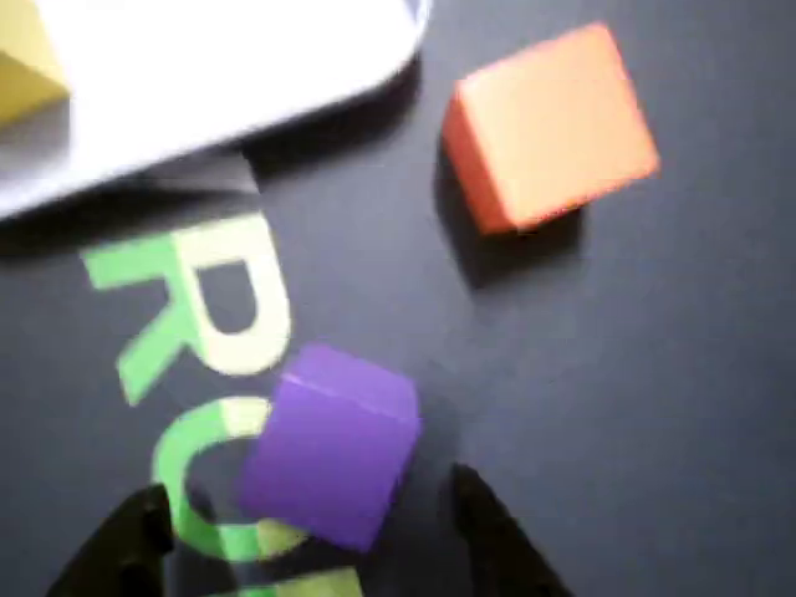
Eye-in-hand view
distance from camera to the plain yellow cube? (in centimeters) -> The plain yellow cube sits about 9.0 cm away.
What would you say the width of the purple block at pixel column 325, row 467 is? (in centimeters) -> Looks like 3.0 cm.
